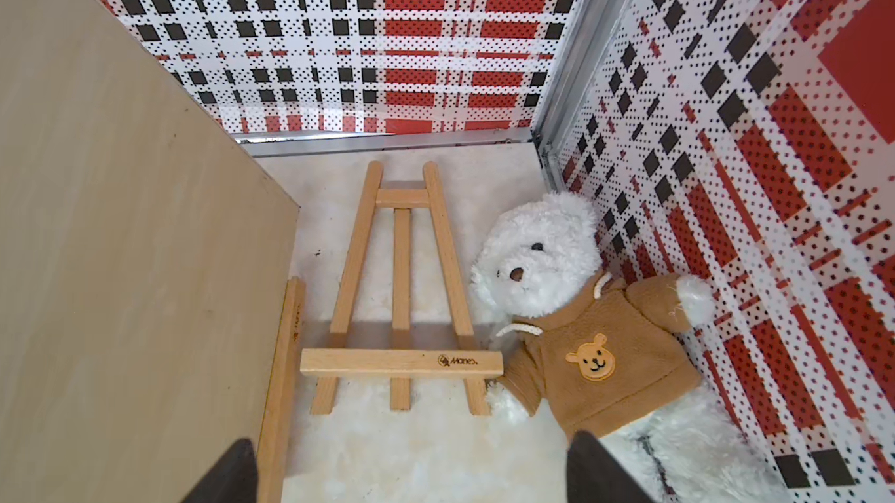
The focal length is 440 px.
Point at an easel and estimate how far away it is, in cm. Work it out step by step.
Position in the image: (472, 364)
Edges: (401, 410), (402, 188)
Span in pixels = √((402 − 401)² + (410 − 188)²) = 222 px
Actual span ≈ 23.2 cm
Distance from the camera = focal length × actual span ÷ span in pixels = 440 × 23.2 ÷ 222 = 46.0 cm
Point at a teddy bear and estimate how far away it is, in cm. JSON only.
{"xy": [598, 359], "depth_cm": 39.0}
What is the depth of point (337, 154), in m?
0.60
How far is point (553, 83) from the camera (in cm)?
59.2
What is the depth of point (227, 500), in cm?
8.1
